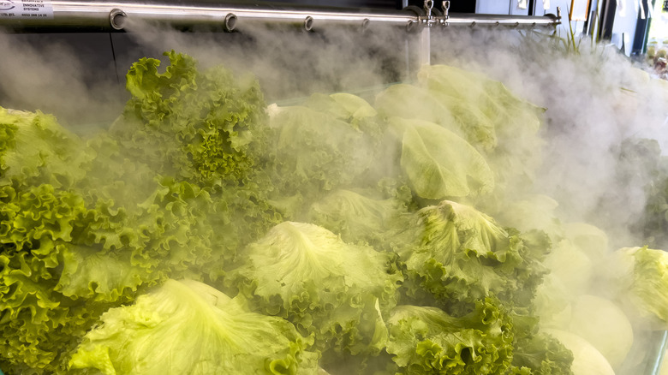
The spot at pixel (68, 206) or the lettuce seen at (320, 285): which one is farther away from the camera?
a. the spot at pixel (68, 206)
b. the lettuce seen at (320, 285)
b
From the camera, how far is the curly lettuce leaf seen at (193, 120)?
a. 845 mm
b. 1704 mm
a
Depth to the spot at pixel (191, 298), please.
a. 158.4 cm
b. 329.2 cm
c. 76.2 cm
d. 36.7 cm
c
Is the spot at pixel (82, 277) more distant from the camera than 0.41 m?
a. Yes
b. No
a
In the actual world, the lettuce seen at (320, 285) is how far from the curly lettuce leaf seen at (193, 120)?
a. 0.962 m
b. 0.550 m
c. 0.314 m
c
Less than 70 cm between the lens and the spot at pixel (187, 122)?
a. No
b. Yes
a
